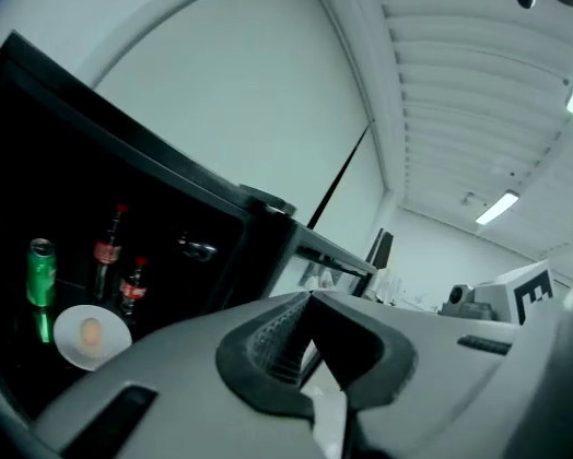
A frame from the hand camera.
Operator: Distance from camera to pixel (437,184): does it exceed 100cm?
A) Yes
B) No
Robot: A)
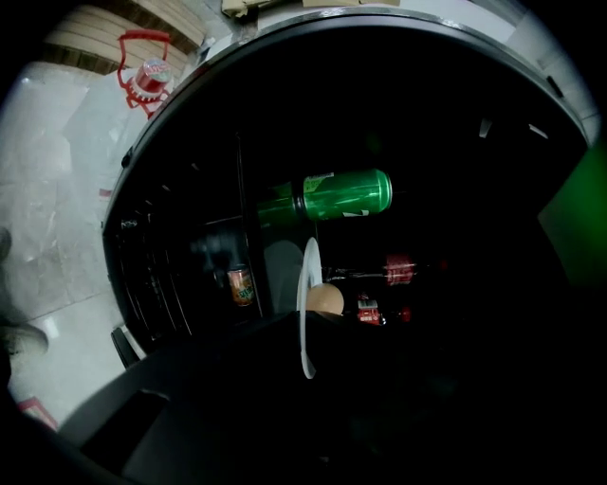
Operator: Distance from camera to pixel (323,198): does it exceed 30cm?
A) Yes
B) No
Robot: B)
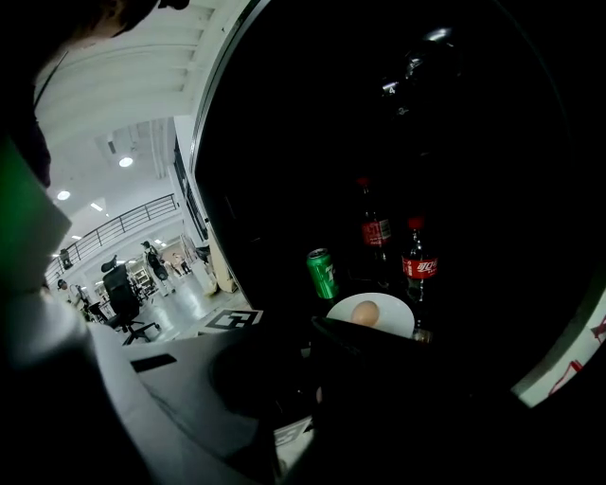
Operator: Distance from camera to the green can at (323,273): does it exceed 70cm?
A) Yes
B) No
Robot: B)
